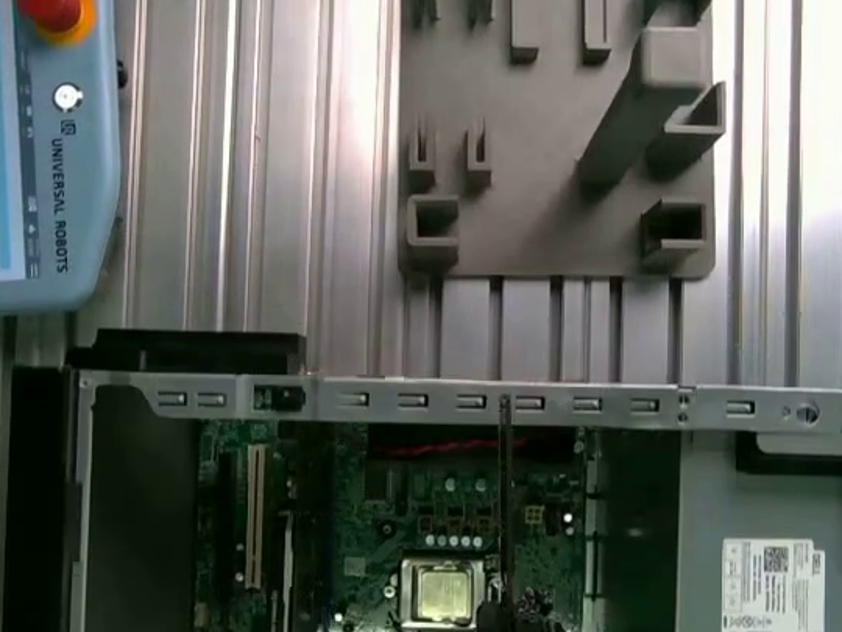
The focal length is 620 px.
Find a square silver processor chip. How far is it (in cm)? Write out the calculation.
Pixel: (443, 592)
Opposite edges: (401, 593), (484, 593)
Apparent span = 484 - 401 = 83 px
Real span ≈ 5.1 cm
Depth = focal length × real span / apparent span = 620 × 5.1 / 83 = 38.1 cm
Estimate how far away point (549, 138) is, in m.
0.401
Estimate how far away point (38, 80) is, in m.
0.361
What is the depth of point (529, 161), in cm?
40.1
